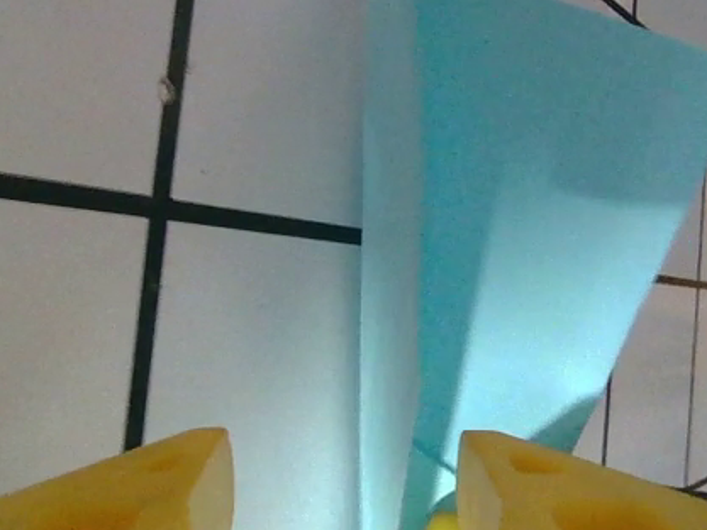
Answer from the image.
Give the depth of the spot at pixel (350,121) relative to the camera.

5.9 inches.

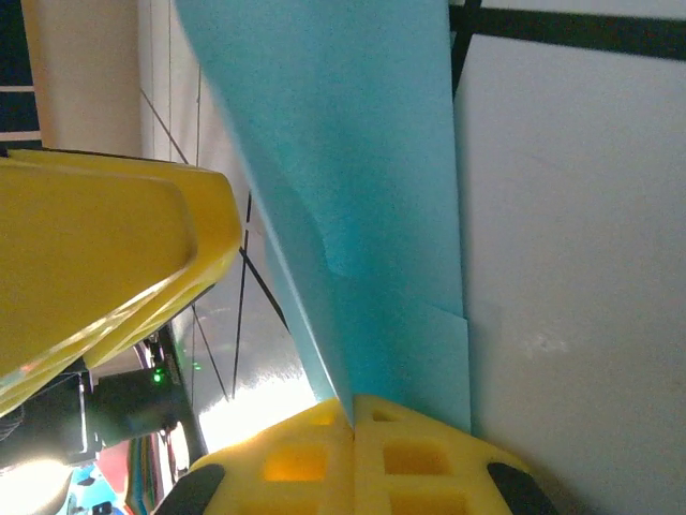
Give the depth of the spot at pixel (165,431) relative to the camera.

16.3 inches.

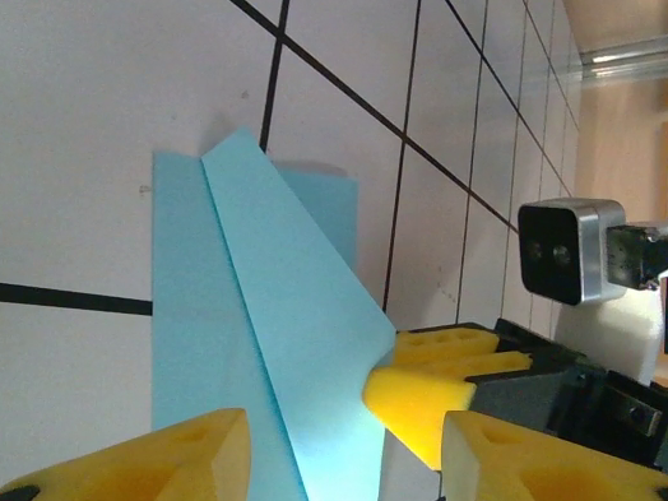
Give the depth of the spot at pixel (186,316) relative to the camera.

5.8 inches.

